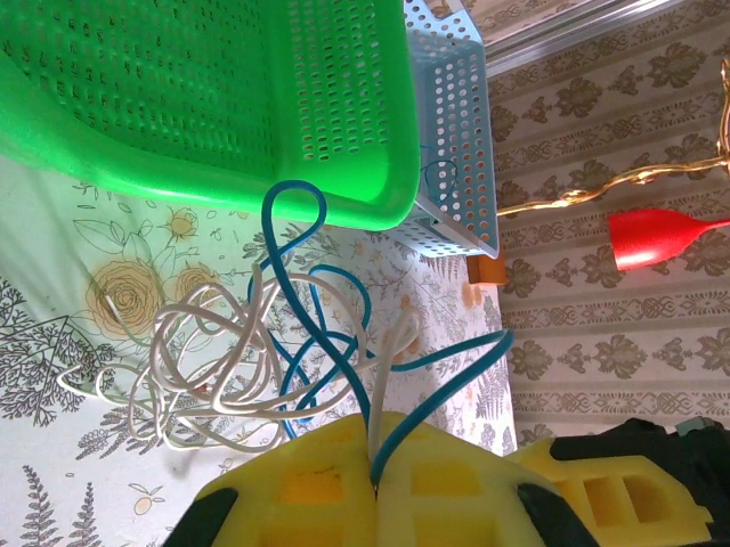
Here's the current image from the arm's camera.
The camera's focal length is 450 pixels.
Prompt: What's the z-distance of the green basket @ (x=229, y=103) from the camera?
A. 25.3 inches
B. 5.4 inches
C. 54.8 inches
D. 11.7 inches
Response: D.

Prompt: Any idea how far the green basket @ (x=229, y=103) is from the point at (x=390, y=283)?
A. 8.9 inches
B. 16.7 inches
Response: A.

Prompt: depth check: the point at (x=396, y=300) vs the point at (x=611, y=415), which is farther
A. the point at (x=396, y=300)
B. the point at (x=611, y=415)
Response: B.

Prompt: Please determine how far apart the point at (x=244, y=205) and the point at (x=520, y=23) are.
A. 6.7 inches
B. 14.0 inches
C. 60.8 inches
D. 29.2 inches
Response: D.

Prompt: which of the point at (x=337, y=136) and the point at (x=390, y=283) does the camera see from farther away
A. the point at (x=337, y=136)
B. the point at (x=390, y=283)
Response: B.

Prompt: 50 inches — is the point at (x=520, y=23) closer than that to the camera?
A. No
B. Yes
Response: B.

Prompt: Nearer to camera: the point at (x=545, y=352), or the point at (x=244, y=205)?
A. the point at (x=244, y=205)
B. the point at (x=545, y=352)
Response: A.

